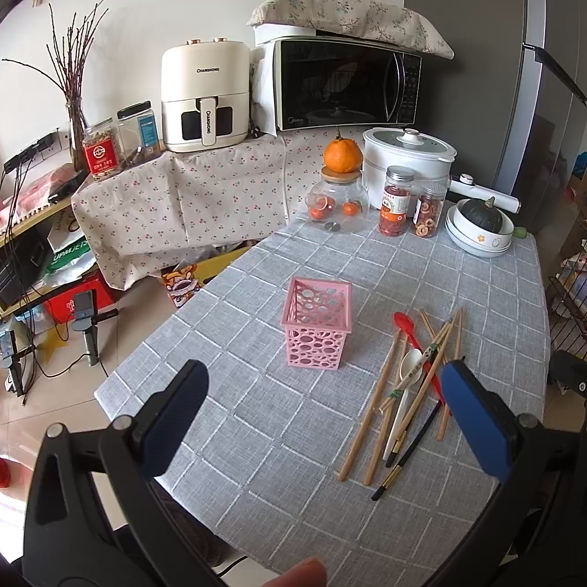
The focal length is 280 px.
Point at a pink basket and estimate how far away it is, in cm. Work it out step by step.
Position in the image: (317, 312)
Edge pixels: (312, 367), (320, 280)
Size in the image = √((320 − 312)² + (367 − 280)²) = 87 px
True size ≈ 11.6 cm
Depth = focal length × true size / size in the image = 280 × 11.6 / 87 = 37.3 cm
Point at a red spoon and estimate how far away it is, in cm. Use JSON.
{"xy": [402, 320], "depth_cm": 41.6}
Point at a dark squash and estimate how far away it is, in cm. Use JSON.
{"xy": [480, 212], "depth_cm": 50.6}
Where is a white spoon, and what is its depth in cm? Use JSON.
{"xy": [412, 357], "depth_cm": 36.1}
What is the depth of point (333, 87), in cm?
57.8
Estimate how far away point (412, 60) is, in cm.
58.1
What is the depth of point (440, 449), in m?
0.279
